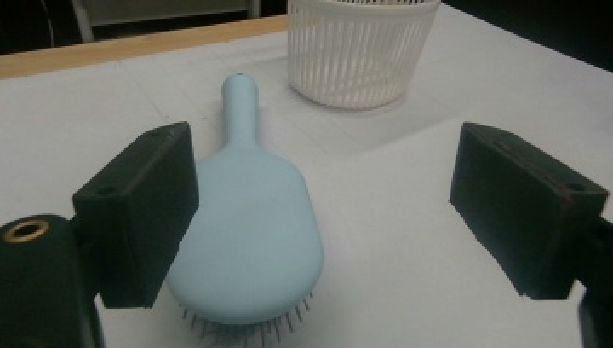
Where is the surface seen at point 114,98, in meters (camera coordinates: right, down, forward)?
(-0.165, -0.065, 0.316)

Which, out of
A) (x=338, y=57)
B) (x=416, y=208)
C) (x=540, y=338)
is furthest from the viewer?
(x=338, y=57)

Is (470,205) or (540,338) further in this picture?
(540,338)

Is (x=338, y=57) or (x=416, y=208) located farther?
(x=338, y=57)

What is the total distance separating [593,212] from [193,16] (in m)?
1.827

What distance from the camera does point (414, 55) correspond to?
332mm

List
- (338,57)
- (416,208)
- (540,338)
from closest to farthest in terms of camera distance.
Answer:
1. (540,338)
2. (416,208)
3. (338,57)

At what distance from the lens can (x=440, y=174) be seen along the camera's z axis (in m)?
0.285

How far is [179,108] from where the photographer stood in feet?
1.032

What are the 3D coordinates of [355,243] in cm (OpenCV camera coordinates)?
(3.0, 4.2, 22.6)

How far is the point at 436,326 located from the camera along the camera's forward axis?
0.190 metres

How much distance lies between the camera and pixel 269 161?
0.707 feet

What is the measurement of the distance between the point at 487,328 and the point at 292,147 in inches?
6.95

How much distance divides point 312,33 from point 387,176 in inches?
5.12

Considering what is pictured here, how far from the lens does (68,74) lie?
33.8 cm

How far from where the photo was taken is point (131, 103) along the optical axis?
313 mm

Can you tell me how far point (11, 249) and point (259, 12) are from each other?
182.3cm

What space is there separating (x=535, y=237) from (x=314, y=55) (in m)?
0.260

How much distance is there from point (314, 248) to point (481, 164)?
0.091m

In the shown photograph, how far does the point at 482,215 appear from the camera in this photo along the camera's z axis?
0.097 m

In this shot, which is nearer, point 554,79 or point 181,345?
point 181,345

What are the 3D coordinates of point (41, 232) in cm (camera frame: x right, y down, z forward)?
(-4.9, 1.1, 6.7)

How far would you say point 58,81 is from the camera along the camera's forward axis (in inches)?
12.83
